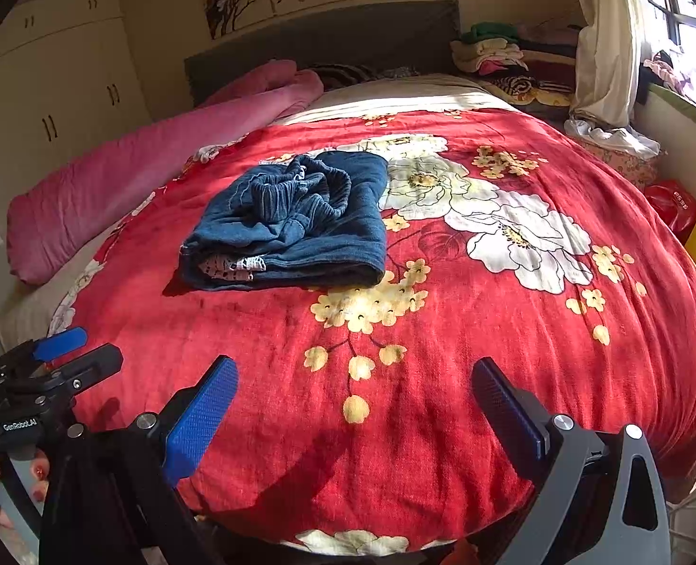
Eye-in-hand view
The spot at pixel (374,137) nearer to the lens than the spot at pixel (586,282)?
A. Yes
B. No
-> B. No
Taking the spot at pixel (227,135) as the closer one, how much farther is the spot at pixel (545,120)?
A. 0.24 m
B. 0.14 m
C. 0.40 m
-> C. 0.40 m
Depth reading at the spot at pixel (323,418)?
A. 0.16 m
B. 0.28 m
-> A. 0.16 m
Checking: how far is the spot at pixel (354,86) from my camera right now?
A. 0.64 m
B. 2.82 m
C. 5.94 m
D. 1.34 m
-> D. 1.34 m
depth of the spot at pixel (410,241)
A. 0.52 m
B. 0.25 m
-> B. 0.25 m
